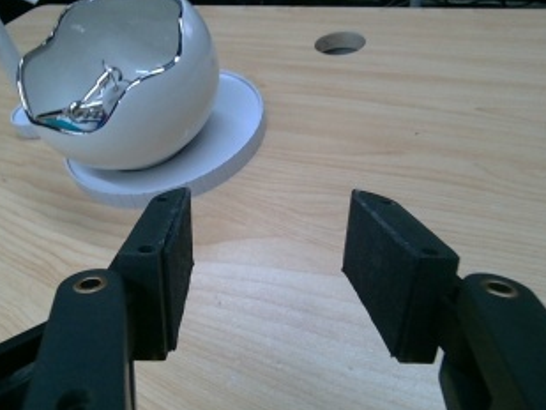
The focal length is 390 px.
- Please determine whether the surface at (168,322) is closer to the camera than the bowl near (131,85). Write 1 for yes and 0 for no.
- 1
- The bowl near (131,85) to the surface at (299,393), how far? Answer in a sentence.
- It's about 17.9 cm.
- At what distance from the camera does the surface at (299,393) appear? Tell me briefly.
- Close to 17.7 cm.
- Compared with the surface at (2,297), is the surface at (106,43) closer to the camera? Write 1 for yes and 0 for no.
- 0
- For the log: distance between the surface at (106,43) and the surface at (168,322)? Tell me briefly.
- Around 27.8 cm, point to point.
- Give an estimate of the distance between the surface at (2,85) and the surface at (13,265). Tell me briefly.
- Best guess: 30.2 cm.
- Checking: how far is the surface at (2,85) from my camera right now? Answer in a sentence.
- It's about 43.1 cm away.
